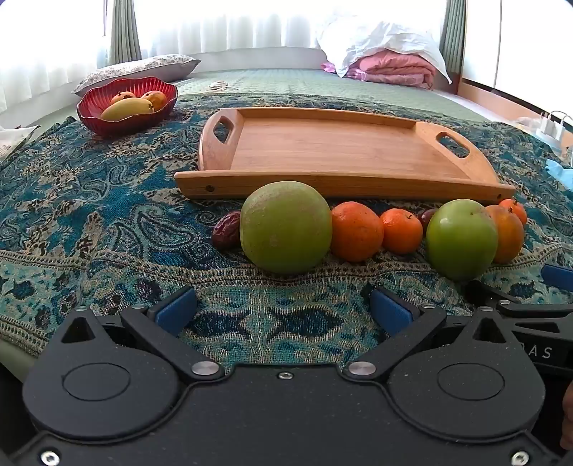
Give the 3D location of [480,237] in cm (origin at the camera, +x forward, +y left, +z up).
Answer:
(13.9, -12.6, -0.7)

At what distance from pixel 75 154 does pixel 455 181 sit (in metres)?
0.540

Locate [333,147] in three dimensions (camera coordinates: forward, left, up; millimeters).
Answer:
(322, -60, 99)

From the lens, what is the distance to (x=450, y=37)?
1.208 meters

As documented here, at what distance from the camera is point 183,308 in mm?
119

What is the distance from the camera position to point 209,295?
147 mm

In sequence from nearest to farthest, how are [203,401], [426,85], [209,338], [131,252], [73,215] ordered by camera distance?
[203,401] → [209,338] → [131,252] → [73,215] → [426,85]

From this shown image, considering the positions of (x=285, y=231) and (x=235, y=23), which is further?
(x=235, y=23)

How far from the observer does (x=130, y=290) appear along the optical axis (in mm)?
137

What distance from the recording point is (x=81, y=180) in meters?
0.270

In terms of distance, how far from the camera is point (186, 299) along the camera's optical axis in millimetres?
123

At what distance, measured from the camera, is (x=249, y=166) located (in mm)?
270

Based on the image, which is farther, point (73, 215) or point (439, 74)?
point (439, 74)

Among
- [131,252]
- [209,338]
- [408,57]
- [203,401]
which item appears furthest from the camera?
[408,57]

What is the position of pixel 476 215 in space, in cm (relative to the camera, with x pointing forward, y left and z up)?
(14.4, -12.7, 0.7)

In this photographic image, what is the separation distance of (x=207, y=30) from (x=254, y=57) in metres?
0.367

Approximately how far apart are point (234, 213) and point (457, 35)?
200.3cm

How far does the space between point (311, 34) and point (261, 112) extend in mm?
1390

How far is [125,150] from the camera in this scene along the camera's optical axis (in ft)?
1.090

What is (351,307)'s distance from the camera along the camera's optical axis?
142 millimetres

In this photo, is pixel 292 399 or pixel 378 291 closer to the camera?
pixel 292 399

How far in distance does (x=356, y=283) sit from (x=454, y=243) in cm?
7.1

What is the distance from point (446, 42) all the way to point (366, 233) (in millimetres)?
1965
